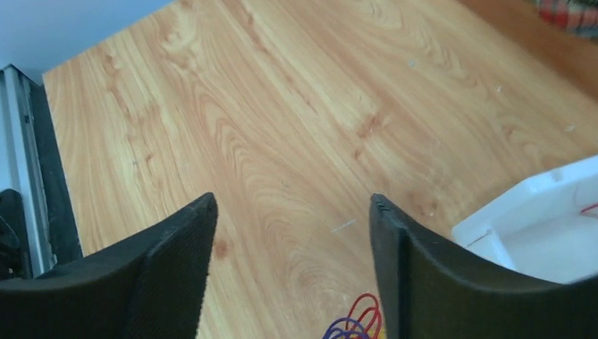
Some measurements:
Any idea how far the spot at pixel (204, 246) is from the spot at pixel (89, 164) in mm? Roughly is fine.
333 mm.
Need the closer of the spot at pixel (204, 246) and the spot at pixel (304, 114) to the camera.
The spot at pixel (204, 246).
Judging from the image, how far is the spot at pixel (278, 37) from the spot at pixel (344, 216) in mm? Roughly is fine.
227 mm.
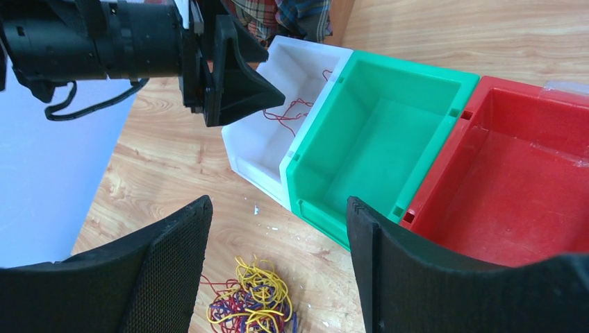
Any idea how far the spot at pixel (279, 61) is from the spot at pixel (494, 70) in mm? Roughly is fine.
238 mm.
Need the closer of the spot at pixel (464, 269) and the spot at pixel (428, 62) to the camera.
The spot at pixel (464, 269).
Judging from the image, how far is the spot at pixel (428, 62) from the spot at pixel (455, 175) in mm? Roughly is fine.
157 mm.
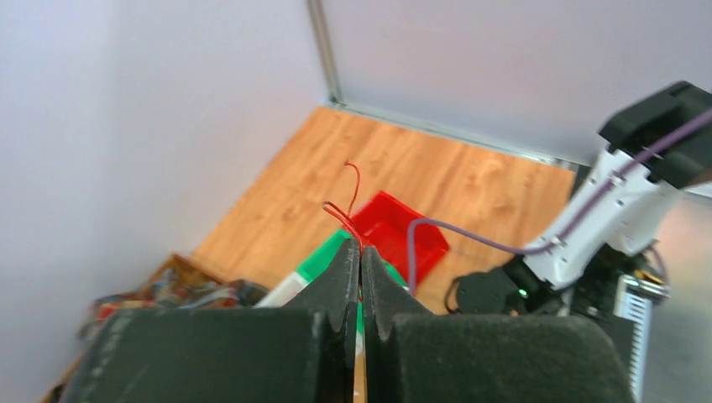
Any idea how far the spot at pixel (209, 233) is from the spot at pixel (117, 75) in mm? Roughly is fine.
395 mm.
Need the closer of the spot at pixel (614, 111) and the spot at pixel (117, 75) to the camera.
The spot at pixel (117, 75).
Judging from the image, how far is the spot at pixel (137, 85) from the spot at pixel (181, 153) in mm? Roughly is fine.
155 mm.
